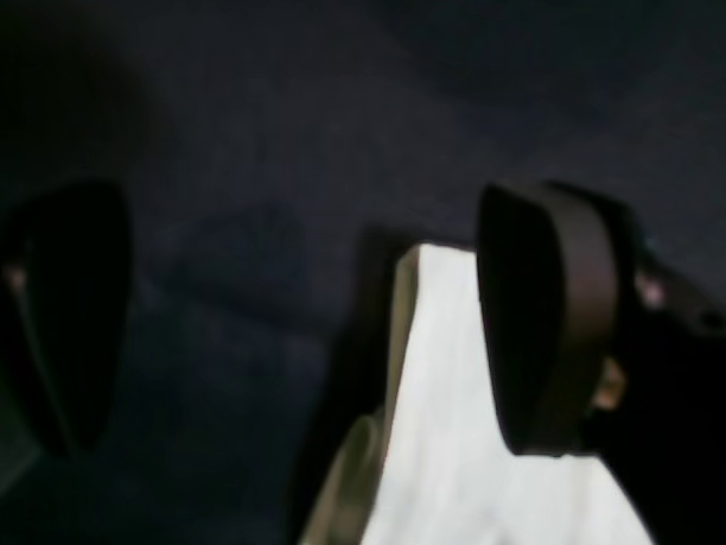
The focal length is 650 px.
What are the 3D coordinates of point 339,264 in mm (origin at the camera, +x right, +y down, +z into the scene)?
(-7, -2, 180)

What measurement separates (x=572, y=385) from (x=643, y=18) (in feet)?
0.508

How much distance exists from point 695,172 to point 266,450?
0.504 feet

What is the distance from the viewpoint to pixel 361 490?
0.188 meters

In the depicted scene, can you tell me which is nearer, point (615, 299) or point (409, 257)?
point (615, 299)

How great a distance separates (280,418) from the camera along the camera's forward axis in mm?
181

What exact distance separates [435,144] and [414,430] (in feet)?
0.271

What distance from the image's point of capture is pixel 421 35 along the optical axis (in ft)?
0.589

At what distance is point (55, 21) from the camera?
0.517 ft

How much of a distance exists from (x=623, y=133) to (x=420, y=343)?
0.287 ft

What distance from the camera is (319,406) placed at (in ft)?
0.601

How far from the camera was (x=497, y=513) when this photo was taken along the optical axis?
7.89 inches

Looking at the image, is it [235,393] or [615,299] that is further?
[235,393]

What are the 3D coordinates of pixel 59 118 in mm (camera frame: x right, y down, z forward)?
(-78, -40, 160)

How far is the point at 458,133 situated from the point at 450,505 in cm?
11.0

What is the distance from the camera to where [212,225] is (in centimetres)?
17.0

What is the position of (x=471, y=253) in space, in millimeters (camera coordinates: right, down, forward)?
(30, -6, 186)

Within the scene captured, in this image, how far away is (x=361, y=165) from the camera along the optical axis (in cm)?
17.8

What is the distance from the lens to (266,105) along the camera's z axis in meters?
0.171

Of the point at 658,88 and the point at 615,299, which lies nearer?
the point at 615,299

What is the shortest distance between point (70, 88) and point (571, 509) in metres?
0.190
